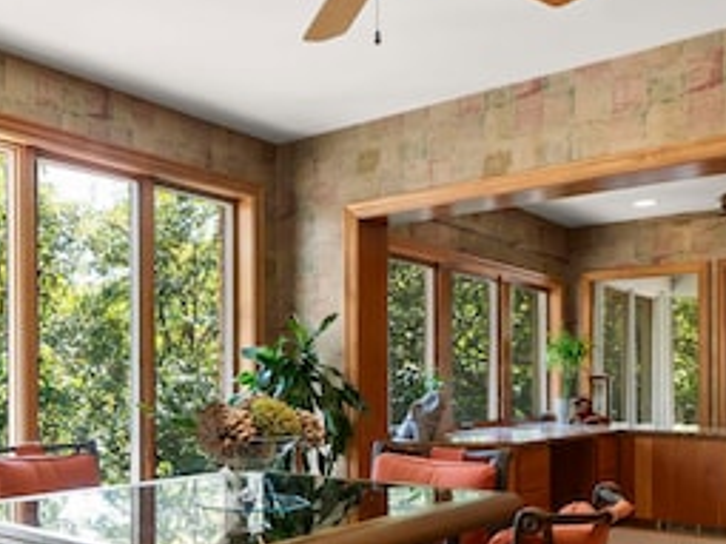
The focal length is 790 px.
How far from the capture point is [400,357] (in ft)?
19.6

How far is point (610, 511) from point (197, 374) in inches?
123

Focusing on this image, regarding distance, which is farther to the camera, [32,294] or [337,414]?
[337,414]

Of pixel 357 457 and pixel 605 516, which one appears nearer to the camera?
pixel 605 516

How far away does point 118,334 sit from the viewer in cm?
407

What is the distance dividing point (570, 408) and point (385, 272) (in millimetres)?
3247

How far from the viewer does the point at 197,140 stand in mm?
4586

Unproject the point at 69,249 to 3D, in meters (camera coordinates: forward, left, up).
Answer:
(3.86, 1.50, 0.12)

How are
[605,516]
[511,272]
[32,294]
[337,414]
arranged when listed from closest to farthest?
[605,516], [32,294], [337,414], [511,272]

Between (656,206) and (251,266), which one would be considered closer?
(251,266)

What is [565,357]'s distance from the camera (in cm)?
745

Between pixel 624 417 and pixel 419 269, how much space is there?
2988 millimetres

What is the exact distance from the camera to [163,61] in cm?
378

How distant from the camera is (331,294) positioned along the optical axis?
486 cm

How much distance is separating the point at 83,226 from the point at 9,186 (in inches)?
18.4

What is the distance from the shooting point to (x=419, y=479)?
3.07 metres

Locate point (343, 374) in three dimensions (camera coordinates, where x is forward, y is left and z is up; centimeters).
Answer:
(470, 14, -62)

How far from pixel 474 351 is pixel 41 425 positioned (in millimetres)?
4056

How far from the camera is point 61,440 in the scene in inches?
143

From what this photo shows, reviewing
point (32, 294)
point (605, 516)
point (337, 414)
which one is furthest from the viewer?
point (337, 414)

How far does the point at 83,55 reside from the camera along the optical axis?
3.63m

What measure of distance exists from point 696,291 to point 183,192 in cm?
491

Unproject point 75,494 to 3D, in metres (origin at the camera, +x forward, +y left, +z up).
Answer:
(2.37, 0.93, -0.72)
